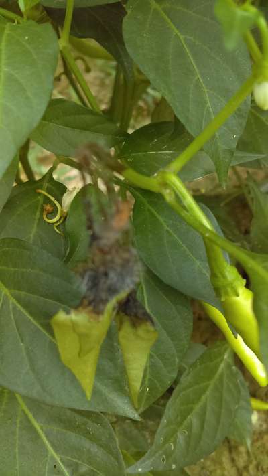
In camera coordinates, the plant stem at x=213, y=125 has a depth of 334 millimeters.
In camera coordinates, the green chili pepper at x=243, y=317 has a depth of 351 millimeters.
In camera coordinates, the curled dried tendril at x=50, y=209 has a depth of 445 millimeters.
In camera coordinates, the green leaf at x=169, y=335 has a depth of 447 millimeters.
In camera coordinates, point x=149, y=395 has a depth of 441 millimeters.
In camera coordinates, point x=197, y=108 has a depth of 390 millimeters.
